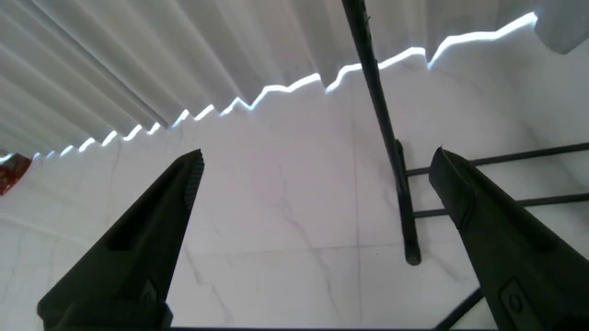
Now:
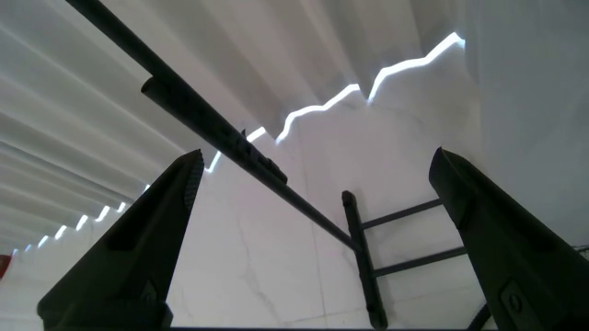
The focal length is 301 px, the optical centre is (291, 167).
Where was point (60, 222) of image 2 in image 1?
[90, 133]
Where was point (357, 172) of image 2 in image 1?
[408, 126]
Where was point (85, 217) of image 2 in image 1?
[114, 133]
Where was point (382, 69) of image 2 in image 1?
[448, 37]
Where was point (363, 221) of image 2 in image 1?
[408, 168]
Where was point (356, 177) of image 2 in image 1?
[407, 129]
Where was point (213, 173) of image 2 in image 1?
[255, 110]
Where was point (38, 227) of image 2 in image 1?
[66, 134]
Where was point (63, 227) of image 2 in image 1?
[91, 140]
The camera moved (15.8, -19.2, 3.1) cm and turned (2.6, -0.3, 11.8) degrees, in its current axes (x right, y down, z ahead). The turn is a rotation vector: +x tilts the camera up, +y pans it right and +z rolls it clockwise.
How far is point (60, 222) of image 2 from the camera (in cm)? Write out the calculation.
Match in image 1: (90, 133)
Lens distortion: small
Corrected for the turn = (90, 133) rotated by (-2.6, 0.3, -11.8) degrees = (91, 188)
Parallax in y = 188 − 222 = -34 px
Pixels from centre = 188 − 167 = 21 px
Depth = (focal length × move down − pixels from centre × move ahead) ÷ parallax = (301 × (-19.2) − 21 × 3.1) ÷ (-34) = (-5779.2 − 65.1) ÷ (-34) = -5844.3 ÷ (-34) = 171.9 cm
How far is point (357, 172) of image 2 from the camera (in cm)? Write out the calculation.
Match in image 1: (408, 126)
Lens distortion: small
Corrected for the turn = (408, 126) rotated by (-2.6, 0.3, -11.8) degrees = (400, 117)
Parallax in y = 117 − 172 = -55 px
Pixels from centre = 117 − 167 = -50 px
Depth = (focal length × move down − pixels from centre × move ahead) ÷ parallax = (301 × (-19.2) − (-50) × 3.1) ÷ (-55) = (-5779.2 − (-155)) ÷ (-55) = -5624.2 ÷ (-55) = 102.3 cm
